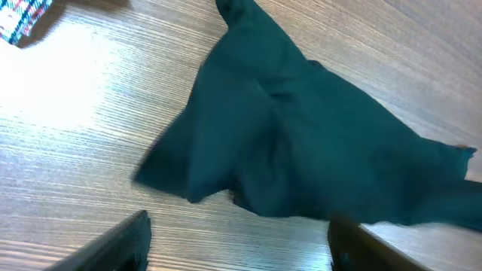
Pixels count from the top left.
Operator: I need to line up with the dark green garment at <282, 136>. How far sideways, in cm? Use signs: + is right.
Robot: +5.1
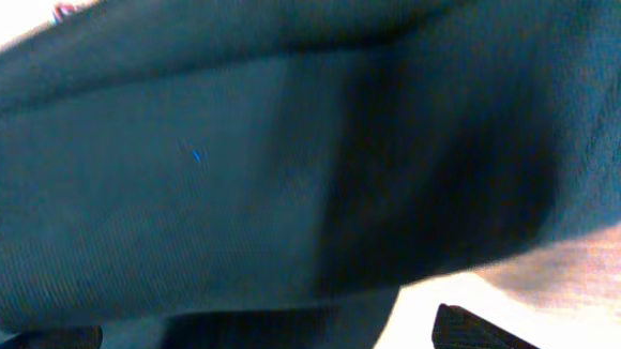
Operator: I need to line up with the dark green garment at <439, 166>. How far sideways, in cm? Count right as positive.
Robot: +5.5
